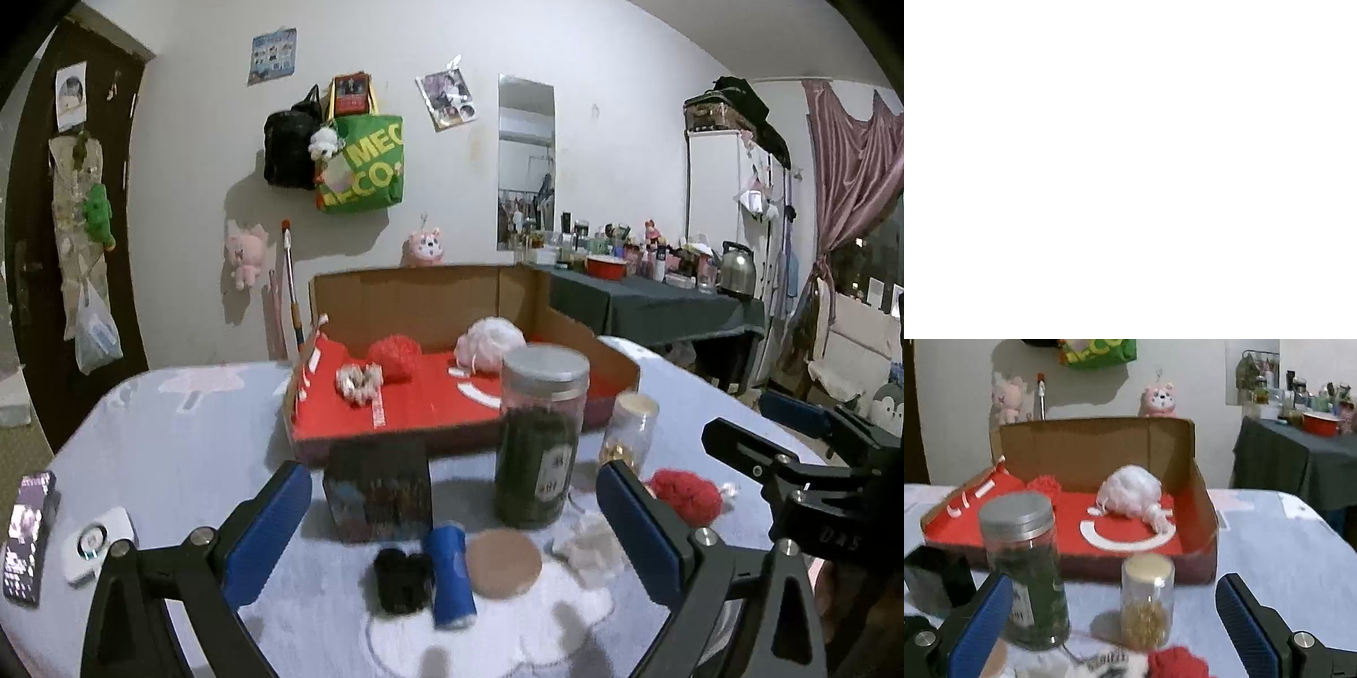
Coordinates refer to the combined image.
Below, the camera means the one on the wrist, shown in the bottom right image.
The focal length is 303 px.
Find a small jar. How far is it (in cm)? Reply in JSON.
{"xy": [1146, 599], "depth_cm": 20.8}
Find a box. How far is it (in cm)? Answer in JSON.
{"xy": [1205, 496], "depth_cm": 35.2}
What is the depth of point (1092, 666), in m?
0.202
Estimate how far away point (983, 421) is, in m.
1.523
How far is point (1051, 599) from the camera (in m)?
0.218
